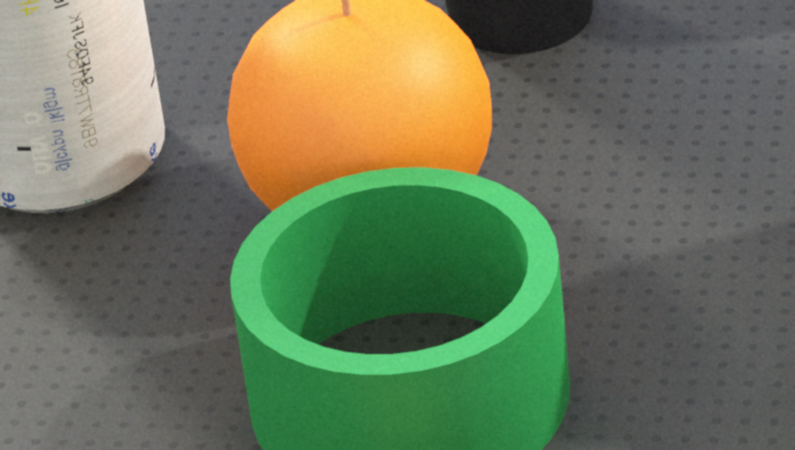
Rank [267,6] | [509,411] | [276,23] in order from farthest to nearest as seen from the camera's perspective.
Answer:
[267,6] → [276,23] → [509,411]

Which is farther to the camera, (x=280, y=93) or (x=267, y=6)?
(x=267, y=6)

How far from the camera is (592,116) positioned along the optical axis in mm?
1147

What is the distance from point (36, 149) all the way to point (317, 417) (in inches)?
6.37

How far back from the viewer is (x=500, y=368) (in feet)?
3.26

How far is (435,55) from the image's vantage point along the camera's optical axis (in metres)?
1.07

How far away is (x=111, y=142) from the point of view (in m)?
1.12

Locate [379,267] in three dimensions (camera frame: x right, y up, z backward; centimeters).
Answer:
(-0.5, -1.3, -106.7)

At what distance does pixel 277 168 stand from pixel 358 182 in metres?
0.03

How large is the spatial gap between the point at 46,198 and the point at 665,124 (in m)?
0.20

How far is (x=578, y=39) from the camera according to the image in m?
1.18

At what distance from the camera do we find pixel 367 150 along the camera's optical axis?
1.06 m

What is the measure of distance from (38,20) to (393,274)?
13.1 centimetres

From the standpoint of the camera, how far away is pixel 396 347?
106.6 cm

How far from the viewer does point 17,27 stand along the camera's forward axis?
108.4cm

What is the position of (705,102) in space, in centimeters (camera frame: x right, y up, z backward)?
(9.8, 3.9, -114.7)

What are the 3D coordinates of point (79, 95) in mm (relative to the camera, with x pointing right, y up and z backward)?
(-97, 40, -1103)

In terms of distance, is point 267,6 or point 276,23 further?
point 267,6

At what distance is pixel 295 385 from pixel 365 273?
0.08 meters

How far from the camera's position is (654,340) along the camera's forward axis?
3.469ft

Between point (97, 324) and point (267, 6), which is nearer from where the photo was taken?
point (97, 324)

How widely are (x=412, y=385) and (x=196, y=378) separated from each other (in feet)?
0.33

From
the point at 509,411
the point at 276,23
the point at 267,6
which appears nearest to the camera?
the point at 509,411
